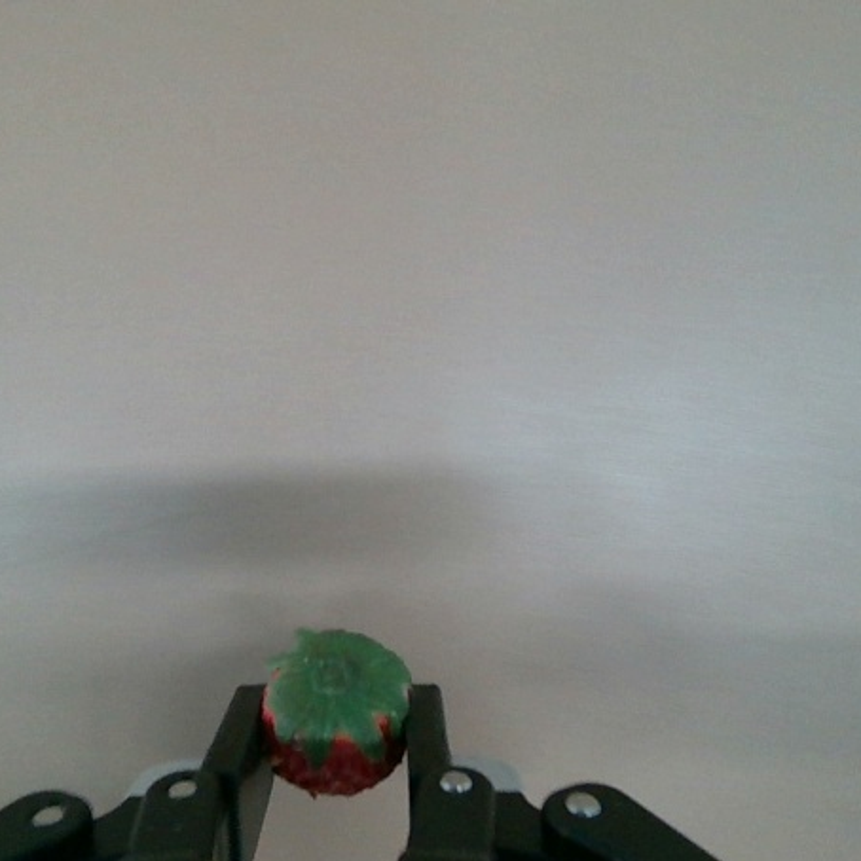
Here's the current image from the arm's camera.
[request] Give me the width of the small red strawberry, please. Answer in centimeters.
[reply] 2.8 cm.
